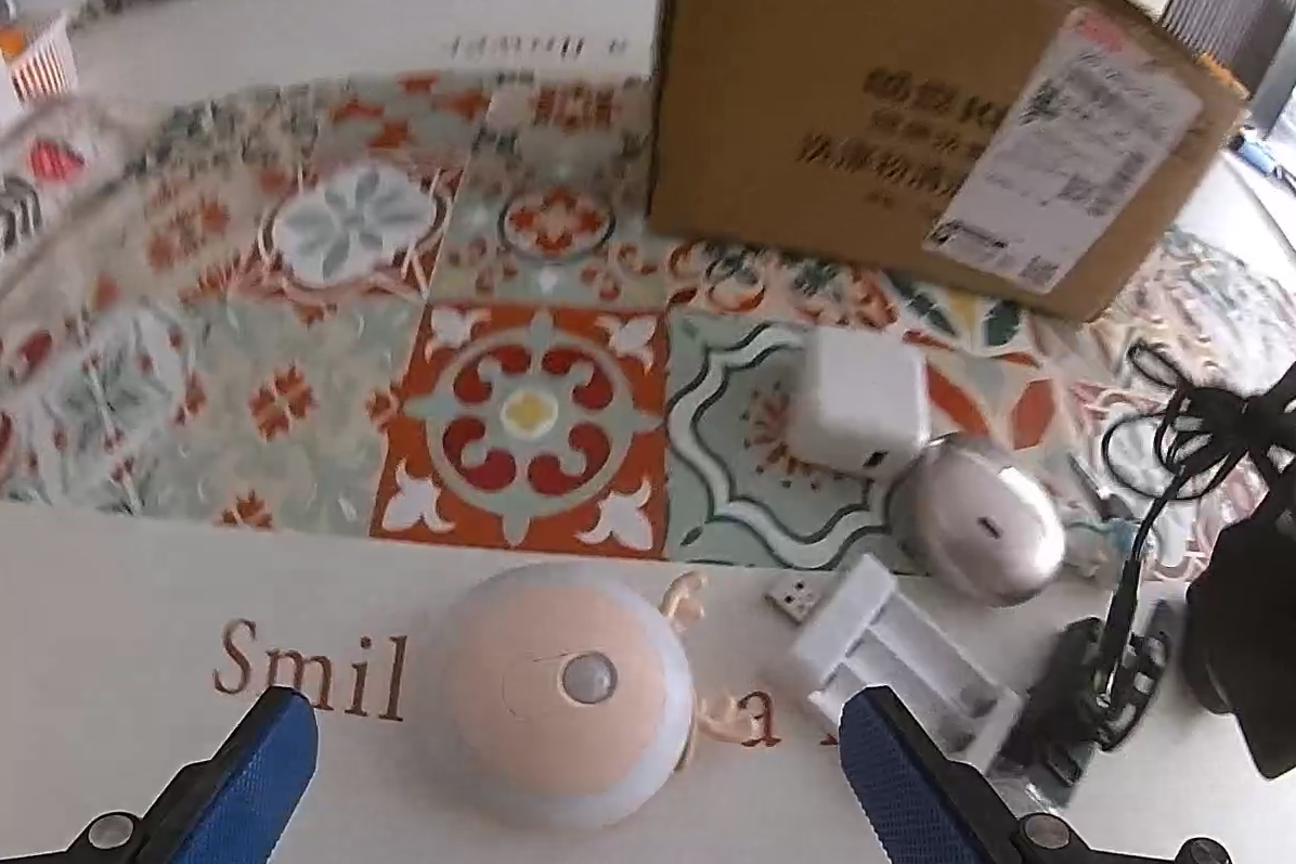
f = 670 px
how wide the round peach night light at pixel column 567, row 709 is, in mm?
67

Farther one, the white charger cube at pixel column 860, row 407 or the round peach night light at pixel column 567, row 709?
white charger cube

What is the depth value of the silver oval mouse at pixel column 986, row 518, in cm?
17.9

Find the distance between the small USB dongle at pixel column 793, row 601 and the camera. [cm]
19.5

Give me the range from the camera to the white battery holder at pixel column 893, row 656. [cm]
18.7

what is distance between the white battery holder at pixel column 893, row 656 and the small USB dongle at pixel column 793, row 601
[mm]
37

